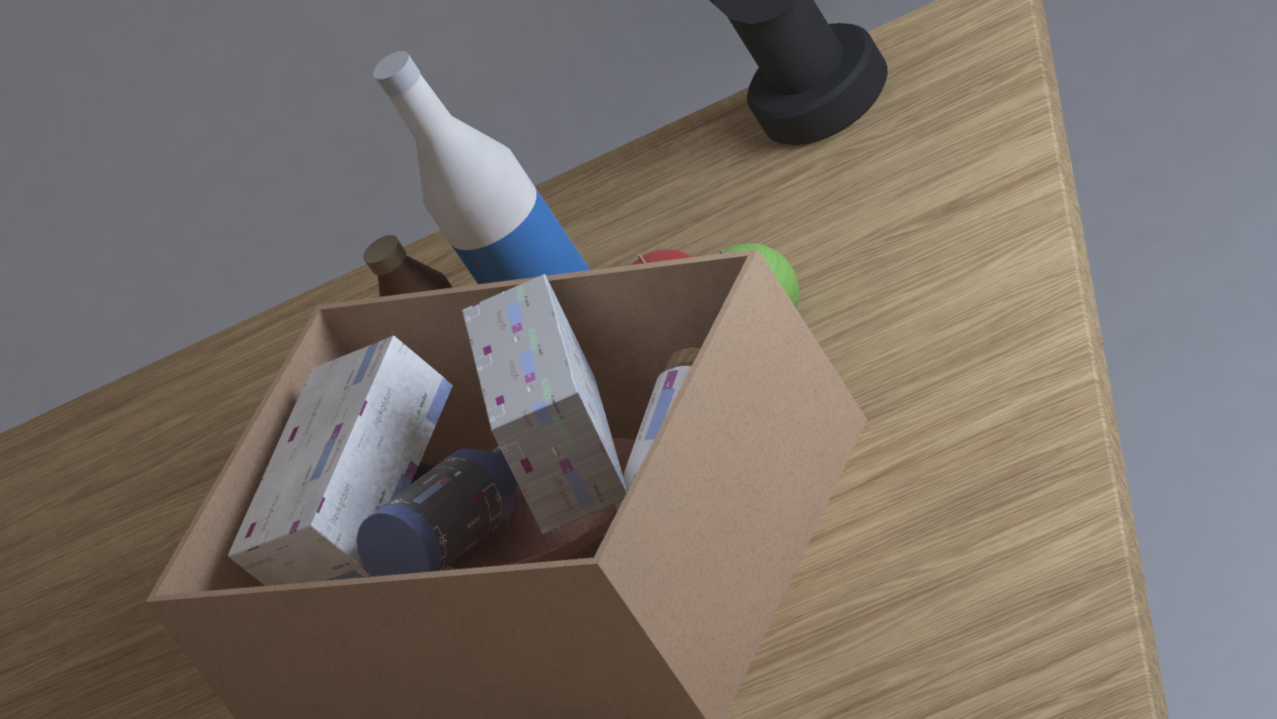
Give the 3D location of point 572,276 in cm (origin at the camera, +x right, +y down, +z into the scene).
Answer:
(-4.7, -5.9, 370.6)

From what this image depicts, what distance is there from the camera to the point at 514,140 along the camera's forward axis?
5801 mm

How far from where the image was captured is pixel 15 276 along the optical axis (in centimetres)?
613.8

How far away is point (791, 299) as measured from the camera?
381.4 centimetres

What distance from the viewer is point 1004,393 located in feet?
11.97

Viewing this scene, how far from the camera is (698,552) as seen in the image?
3525mm

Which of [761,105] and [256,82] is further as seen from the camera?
[256,82]

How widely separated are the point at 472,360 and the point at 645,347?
154mm

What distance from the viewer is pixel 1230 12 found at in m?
5.29

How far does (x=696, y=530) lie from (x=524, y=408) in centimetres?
14.4

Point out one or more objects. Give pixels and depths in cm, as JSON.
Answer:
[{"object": "bottle", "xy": [439, 515], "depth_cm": 363.0}]

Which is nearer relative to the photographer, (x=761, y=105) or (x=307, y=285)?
(x=761, y=105)

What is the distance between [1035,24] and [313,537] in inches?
28.94

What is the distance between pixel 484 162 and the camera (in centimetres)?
381.4

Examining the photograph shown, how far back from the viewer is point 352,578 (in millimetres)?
3670

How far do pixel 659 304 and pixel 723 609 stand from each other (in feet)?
0.85

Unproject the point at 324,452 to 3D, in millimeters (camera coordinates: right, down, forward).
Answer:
(-223, 66, 3692)

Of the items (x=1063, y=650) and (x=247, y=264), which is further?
(x=247, y=264)
